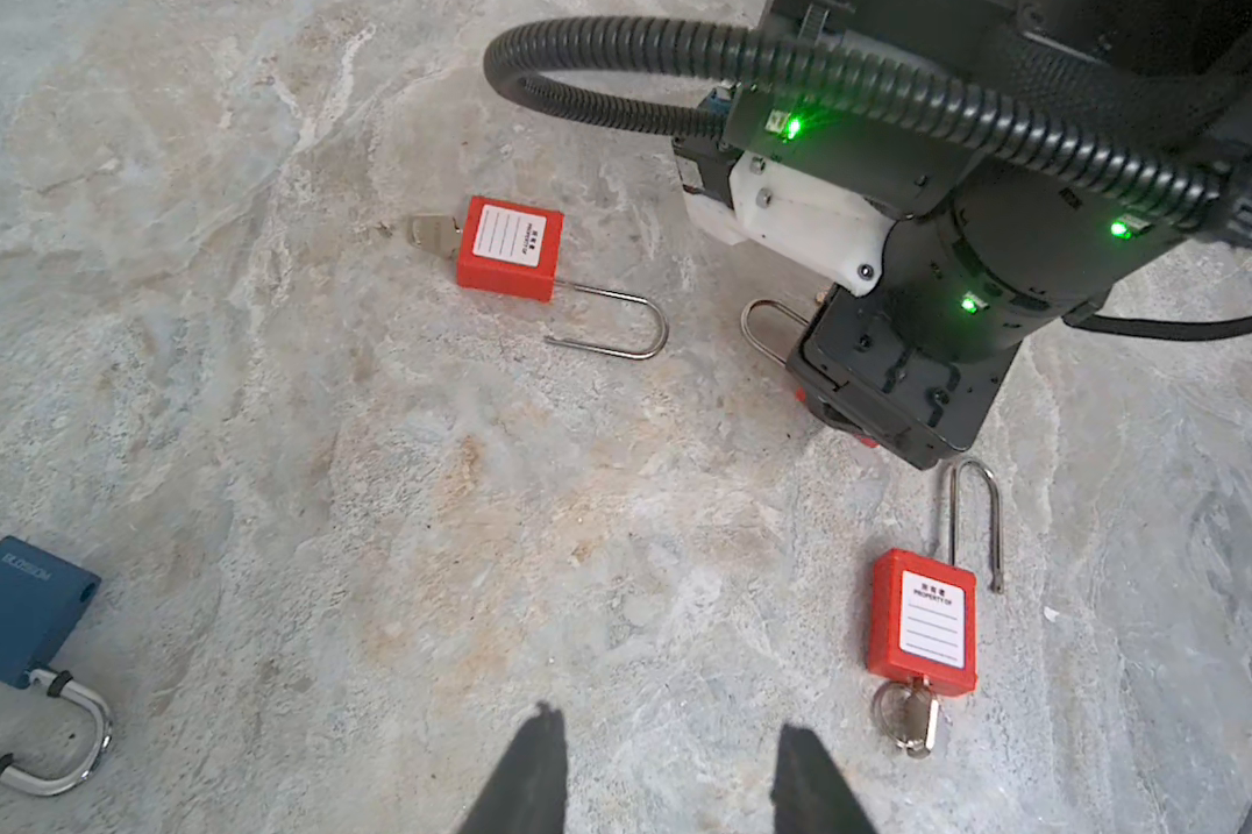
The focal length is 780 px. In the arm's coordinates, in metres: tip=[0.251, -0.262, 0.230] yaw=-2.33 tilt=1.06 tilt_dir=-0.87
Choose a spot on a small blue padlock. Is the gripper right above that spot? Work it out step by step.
Small blue padlock: at (16, 607)
Where the gripper would land: (535, 821)
Offset right in the picture ≈ -0.183 m
Offset up in the picture ≈ 0.058 m
Picture right, in the arm's axes = (cos(yaw), sin(yaw)) = (cos(-2.33), sin(-2.33)) = (-0.688, -0.725)
Picture up, in the arm's axes = (-sin(yaw), cos(yaw)) = (0.725, -0.688)
Move = offset right × picture right + offset up × picture up = -0.183 × (-0.688, -0.725) + 0.058 × (0.725, -0.688) = (0.168, 0.093) m
Goal = tip + move = (0.251, -0.262) + (0.168, 0.093) = (0.419, -0.169) m
Length of the move = √(0.168² + 0.093²) = 0.192 m
Lined up (within 0.02 m)? 0.192 ≥ 0.02, so no
